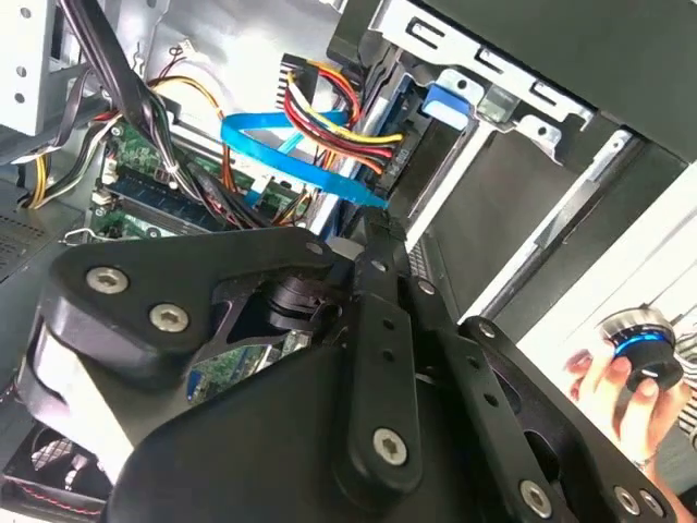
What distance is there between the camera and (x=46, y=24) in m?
0.144

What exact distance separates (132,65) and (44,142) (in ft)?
0.209

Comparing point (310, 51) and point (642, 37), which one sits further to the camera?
point (310, 51)

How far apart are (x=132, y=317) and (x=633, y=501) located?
0.093 meters

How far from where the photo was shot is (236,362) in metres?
0.429

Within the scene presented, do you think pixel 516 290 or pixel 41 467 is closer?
pixel 516 290

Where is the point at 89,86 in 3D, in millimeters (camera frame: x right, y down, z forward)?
(-150, -101, 250)

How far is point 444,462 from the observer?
7.4 cm

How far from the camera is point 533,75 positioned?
0.140 metres

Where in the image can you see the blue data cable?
[289, 154]

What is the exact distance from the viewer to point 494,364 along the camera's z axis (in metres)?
0.110

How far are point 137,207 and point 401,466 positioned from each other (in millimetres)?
326

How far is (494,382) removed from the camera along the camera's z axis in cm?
8.9

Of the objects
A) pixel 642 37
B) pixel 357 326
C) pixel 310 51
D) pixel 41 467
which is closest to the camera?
pixel 357 326

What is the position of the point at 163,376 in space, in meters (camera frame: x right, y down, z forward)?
(-0.029, 0.019, 0.068)

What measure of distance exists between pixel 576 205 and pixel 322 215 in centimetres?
10.3

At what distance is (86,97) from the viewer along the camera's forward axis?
0.843 feet

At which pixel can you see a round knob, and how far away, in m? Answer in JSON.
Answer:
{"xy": [636, 332], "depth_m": 0.390}

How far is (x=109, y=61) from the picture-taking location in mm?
180
